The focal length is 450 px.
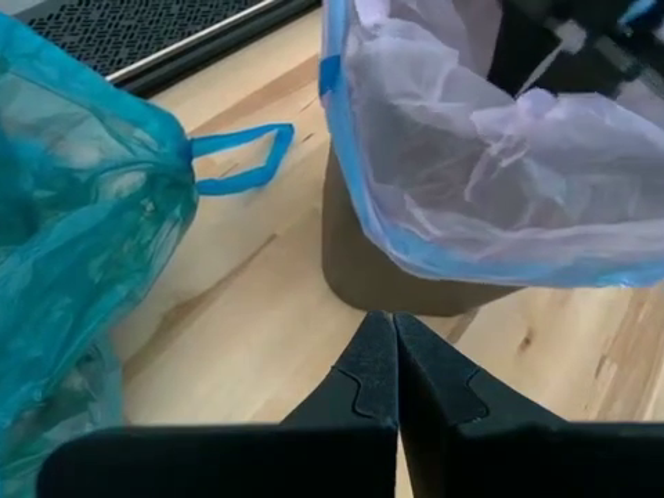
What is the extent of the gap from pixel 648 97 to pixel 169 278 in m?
0.326

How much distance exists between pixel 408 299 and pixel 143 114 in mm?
226

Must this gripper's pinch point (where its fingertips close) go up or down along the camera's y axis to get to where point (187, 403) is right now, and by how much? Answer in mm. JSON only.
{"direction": "down", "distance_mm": 89}

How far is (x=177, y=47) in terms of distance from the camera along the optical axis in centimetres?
43.9

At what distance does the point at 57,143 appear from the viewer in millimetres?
242

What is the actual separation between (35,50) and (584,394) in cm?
47.0

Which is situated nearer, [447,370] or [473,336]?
[447,370]

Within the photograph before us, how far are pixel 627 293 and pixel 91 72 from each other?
504mm

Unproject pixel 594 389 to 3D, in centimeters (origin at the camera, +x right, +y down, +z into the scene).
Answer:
(23.7, 12.7, 39.0)

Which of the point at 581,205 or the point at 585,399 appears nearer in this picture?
the point at 581,205

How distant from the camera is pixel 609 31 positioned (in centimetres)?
18.6

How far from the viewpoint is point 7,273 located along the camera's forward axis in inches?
8.47

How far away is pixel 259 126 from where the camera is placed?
1.351 ft

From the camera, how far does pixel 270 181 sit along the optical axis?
1.368ft

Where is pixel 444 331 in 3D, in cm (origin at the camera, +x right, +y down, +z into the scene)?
(9.9, 7.2, 38.5)

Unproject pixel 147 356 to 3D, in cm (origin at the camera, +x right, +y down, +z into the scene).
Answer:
(-13.3, 7.7, 32.8)

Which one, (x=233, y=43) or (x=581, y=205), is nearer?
(x=581, y=205)

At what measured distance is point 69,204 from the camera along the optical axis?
0.248 m

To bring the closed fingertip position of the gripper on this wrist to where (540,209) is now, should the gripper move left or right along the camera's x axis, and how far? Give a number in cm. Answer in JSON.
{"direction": "right", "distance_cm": 6.4}

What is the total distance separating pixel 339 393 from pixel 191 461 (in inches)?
1.23

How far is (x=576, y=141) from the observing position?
157 mm

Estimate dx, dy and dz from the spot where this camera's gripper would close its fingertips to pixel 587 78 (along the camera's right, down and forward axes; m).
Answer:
(0.097, -0.096, 0.084)

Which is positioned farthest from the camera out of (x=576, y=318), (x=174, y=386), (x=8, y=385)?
(x=576, y=318)

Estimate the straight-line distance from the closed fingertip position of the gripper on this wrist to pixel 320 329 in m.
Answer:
0.260

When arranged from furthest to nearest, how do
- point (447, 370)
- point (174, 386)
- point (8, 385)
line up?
point (174, 386) → point (8, 385) → point (447, 370)

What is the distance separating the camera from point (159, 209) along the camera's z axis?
10.85 inches

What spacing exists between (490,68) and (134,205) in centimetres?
20.9
